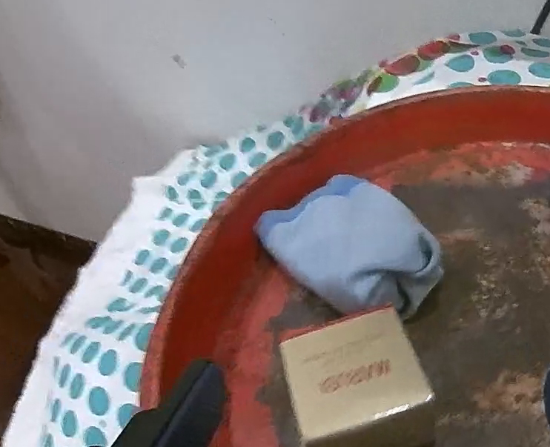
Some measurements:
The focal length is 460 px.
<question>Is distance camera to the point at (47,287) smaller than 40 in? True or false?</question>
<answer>False</answer>
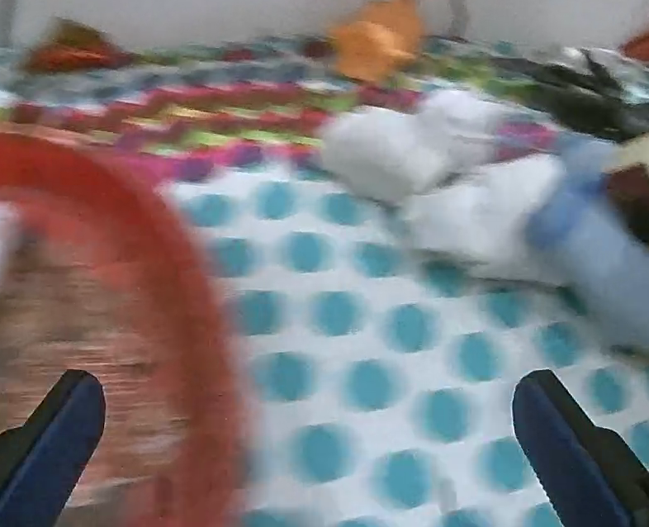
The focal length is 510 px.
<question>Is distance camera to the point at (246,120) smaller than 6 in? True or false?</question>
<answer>False</answer>
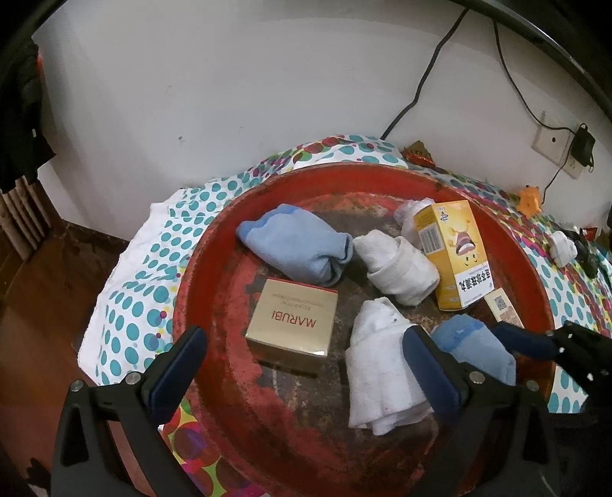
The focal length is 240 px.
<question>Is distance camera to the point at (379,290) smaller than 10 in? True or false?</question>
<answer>True</answer>
